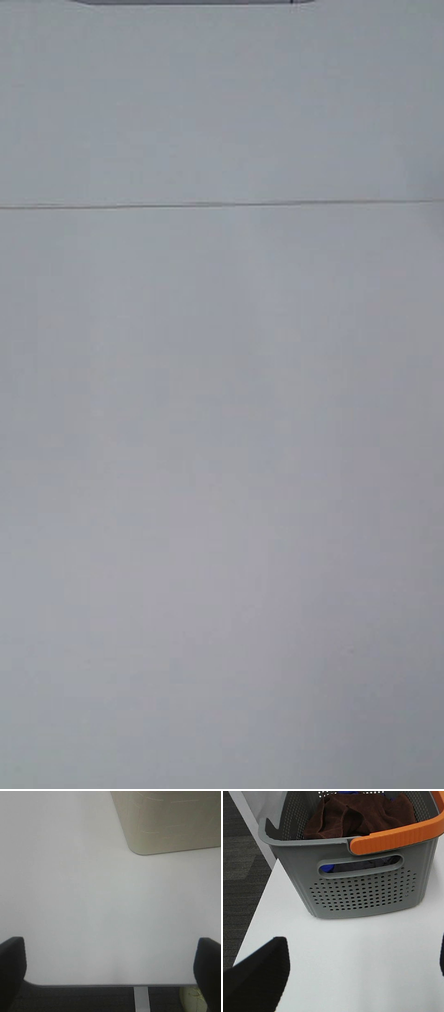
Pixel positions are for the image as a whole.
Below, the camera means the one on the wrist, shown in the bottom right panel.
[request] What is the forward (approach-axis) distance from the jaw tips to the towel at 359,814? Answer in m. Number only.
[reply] 0.387
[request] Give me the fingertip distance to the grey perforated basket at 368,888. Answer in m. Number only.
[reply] 0.244
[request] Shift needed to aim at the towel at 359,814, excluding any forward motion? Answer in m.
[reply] left 0.001 and up 0.050
